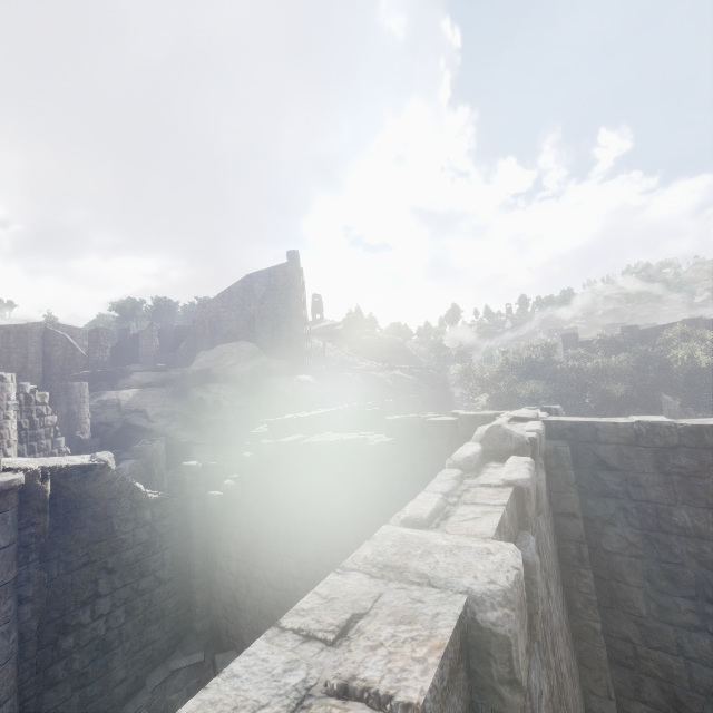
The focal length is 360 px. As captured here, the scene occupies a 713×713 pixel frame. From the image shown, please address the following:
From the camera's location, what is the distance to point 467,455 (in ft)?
10.6

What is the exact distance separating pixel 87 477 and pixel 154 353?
98.3ft

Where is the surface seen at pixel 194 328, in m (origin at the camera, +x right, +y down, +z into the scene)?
(-16.24, -2.85, 35.72)

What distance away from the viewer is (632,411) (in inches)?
945

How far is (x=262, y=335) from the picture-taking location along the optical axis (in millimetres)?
36344

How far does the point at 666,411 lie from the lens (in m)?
20.1

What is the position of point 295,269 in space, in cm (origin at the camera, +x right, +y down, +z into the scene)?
(-629, -906, 3694)

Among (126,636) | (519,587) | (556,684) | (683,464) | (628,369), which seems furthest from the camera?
(628,369)

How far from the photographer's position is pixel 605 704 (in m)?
5.11

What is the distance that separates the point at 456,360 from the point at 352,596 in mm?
73436

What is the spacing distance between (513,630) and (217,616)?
11.6 m

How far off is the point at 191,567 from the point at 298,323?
28.0 meters

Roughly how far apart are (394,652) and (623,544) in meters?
6.05

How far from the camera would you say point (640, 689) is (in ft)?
17.1

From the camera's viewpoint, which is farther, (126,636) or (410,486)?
(126,636)

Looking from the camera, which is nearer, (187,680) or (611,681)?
(611,681)

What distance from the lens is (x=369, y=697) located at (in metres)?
0.97

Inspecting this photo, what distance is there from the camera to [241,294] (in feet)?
120

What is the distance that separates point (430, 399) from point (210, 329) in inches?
933

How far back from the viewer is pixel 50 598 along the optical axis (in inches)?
298

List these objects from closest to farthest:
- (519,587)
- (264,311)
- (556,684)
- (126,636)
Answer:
(519,587) < (556,684) < (126,636) < (264,311)

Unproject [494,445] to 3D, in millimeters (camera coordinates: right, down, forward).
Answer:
(1370, 882, 3551)

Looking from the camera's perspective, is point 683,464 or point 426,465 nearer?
point 683,464
